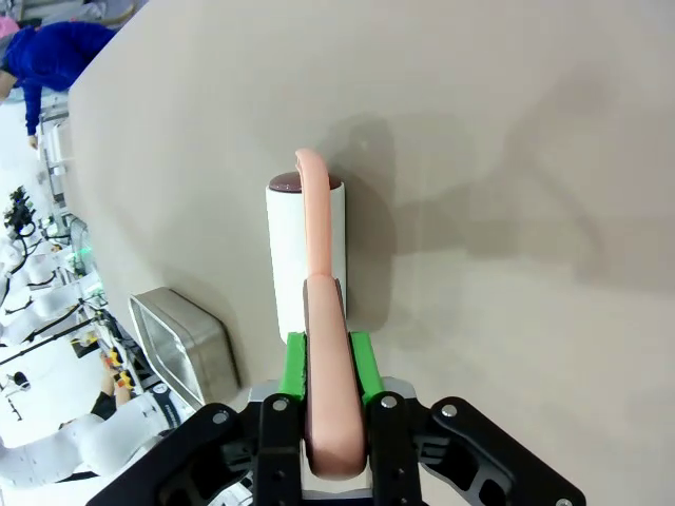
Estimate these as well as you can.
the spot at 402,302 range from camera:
23 cm
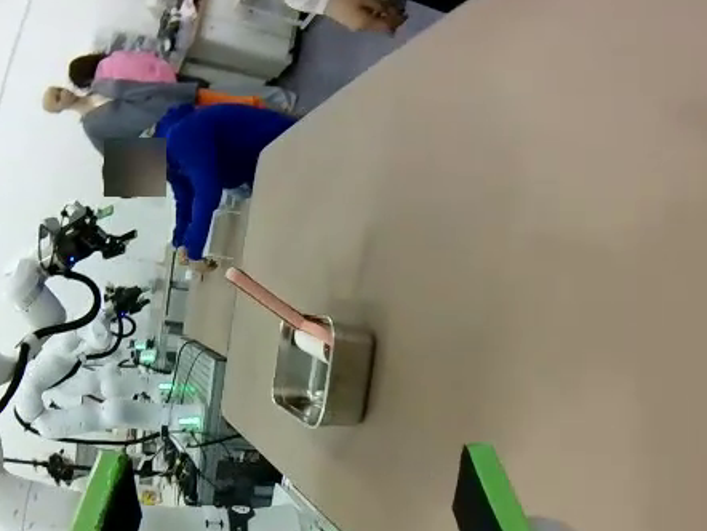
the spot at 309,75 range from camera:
410 cm
